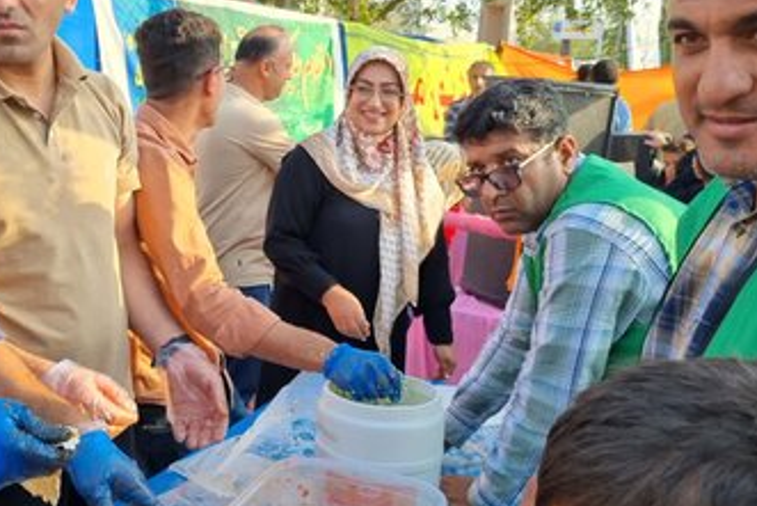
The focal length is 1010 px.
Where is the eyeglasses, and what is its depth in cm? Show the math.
Position in the image: (499, 175)
Opposite edges: (463, 191), (559, 138)
Span in the image = √((559 − 463)² + (191 − 138)²) = 110 px
True span ≈ 17.7 cm
Distance = focal length × true span ÷ span in the image = 1010 × 17.7 ÷ 110 = 162.5 cm
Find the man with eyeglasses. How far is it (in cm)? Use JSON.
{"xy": [556, 282], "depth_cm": 141.7}
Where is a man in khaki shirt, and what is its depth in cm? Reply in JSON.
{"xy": [33, 195], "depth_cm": 148.3}
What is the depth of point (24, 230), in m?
1.470
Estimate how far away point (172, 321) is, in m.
1.682
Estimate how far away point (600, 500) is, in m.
0.821
